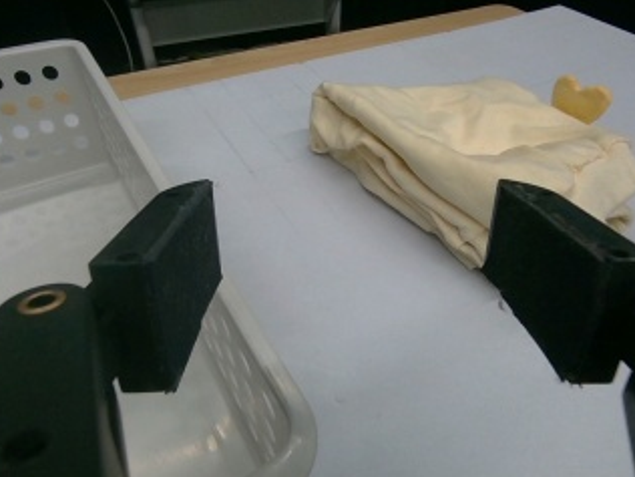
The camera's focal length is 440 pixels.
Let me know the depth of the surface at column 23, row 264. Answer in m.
0.247
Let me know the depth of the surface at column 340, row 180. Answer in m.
0.308
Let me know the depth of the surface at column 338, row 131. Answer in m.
0.297
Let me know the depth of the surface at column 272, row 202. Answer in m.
0.288
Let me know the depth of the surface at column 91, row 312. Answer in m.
0.071
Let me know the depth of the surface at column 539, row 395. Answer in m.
0.194
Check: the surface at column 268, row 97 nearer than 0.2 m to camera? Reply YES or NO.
NO.
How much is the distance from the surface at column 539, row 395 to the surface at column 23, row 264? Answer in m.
0.276
